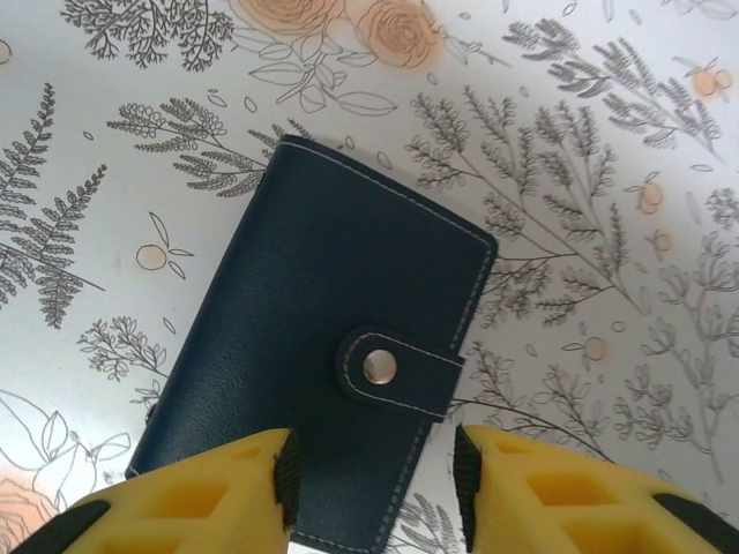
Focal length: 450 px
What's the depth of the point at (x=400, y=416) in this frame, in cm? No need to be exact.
The depth is 13 cm.
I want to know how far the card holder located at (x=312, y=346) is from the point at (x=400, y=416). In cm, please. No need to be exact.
roughly 3 cm
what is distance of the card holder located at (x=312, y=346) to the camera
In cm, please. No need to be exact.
Somewhere near 12 cm.
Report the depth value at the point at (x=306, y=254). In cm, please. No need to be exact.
I'd say 13 cm.
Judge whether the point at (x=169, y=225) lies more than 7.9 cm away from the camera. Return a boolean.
true
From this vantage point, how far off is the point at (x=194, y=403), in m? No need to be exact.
It's roughly 0.12 m from the lens.
